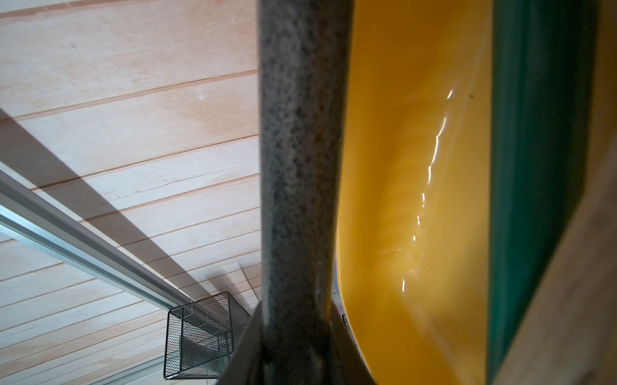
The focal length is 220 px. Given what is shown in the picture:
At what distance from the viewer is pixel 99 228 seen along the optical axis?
318 millimetres

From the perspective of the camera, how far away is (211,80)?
8.78 inches

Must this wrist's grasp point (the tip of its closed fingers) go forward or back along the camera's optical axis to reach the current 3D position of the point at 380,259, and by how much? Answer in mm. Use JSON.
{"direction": "forward", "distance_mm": 107}

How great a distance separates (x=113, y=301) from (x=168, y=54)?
1.705 ft

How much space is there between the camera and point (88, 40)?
6.97 inches

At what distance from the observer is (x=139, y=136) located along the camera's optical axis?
0.242 meters

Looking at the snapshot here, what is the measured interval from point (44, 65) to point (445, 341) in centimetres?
40.3

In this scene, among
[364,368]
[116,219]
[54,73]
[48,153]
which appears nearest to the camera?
[364,368]

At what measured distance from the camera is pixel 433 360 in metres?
0.184

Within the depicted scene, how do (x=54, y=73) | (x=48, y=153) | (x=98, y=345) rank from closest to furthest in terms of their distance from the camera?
(x=54, y=73) < (x=48, y=153) < (x=98, y=345)

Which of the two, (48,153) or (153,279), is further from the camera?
(153,279)

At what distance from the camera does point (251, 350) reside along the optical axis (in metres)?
0.067

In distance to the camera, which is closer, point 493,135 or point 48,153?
point 493,135

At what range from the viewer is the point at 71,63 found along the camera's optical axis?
0.603ft

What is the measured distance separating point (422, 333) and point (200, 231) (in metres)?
0.350

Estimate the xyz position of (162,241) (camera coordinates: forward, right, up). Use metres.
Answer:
(0.378, -0.235, -0.085)

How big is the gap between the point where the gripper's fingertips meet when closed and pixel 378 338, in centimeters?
16.0

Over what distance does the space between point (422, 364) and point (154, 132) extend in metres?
0.342

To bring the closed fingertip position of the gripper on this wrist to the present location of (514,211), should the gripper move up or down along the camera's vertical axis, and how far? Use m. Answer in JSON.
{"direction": "up", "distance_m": 0.044}

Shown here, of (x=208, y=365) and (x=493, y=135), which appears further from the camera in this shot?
(x=208, y=365)

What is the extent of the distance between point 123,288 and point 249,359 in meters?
0.400

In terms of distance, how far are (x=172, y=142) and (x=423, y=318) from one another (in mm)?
319

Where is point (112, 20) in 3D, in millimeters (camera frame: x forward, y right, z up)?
(174, -148, 128)

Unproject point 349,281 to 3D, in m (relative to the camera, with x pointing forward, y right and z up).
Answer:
(0.210, 0.052, -0.083)

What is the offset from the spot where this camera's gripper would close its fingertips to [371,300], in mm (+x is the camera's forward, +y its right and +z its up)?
(122, 76, -53)

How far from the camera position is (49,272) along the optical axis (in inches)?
13.92

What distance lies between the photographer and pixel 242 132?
27.5 cm
